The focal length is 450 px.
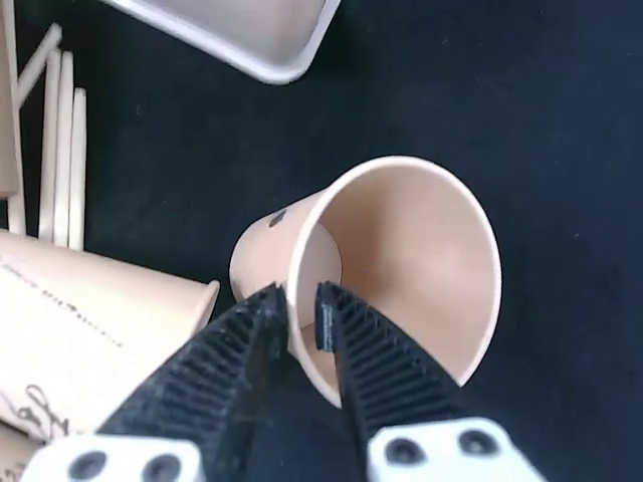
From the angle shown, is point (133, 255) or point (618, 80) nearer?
point (133, 255)

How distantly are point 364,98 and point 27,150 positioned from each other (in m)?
0.15

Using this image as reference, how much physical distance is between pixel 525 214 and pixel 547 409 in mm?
100

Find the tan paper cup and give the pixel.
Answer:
[403, 261]

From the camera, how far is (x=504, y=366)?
0.743 feet

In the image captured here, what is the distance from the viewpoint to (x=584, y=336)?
0.23 m

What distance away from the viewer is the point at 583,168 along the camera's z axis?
9.34 inches

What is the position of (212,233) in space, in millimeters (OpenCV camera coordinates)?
(-54, -4, 203)

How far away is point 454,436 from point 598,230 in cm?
20.2

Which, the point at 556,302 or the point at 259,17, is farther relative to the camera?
the point at 556,302

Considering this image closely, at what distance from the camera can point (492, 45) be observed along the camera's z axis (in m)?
0.23

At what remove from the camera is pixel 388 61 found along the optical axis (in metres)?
0.22

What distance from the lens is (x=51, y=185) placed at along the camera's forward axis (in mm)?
190

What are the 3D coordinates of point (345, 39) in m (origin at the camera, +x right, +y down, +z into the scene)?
(0.006, -0.096, 0.216)

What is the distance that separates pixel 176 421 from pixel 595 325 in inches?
8.83

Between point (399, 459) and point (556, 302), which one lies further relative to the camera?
point (556, 302)

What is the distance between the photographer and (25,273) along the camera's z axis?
145mm

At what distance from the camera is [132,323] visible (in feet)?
0.48
